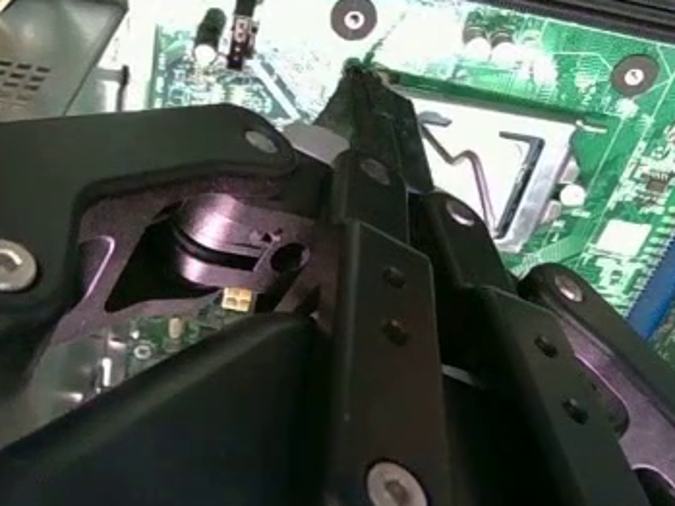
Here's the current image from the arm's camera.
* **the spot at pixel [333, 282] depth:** 9.3 centimetres
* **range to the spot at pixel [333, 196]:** 11.4 centimetres
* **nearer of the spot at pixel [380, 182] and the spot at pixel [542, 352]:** the spot at pixel [542, 352]
